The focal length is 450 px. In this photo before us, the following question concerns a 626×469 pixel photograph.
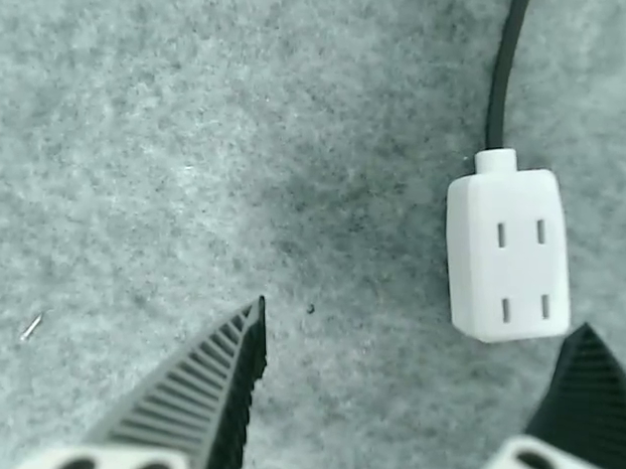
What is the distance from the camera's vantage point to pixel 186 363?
0.092 meters

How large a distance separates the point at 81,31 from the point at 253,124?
0.189 ft

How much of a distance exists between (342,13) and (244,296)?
0.094m

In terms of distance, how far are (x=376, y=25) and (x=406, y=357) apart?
10.8cm

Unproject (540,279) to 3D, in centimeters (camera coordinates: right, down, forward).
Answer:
(6.5, 1.3, 13.0)

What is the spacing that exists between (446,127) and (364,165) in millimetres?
28

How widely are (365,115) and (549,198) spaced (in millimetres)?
59

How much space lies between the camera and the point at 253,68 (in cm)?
14.0

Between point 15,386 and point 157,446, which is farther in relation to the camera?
point 15,386

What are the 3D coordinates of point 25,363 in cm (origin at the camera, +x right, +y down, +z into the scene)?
(-9.5, 4.3, 15.0)

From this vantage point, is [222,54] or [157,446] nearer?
[157,446]

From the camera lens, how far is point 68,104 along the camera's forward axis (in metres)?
0.139

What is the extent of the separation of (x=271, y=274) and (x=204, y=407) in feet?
0.229

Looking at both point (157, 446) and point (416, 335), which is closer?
point (157, 446)

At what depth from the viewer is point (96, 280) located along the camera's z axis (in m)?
0.147

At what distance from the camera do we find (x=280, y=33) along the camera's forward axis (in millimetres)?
140

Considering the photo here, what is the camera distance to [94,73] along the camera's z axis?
139mm

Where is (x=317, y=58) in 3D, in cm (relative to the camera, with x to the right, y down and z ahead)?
(0.1, -5.4, 14.1)

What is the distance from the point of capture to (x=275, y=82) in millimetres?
141

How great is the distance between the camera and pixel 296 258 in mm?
149

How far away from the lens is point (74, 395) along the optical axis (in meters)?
0.152
